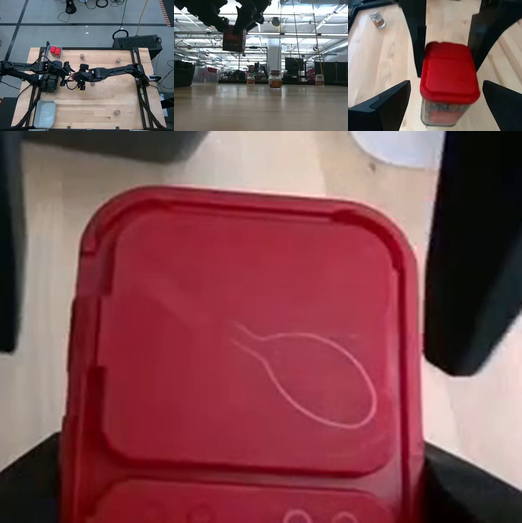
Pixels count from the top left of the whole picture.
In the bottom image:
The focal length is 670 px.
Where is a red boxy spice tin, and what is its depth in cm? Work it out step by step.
Position in the image: (247, 446)
Edges: (63, 434), (422, 450)
Apparent size = sqrt((422 - 63)^2 + (450 - 434)^2) = 359 px
Physical size: about 4.7 cm
Depth = focal length * physical size / apparent size = 670 * 4.7 / 359 = 8.8 cm
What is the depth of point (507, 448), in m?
0.334
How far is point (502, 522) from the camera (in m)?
0.073
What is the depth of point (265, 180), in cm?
34.6
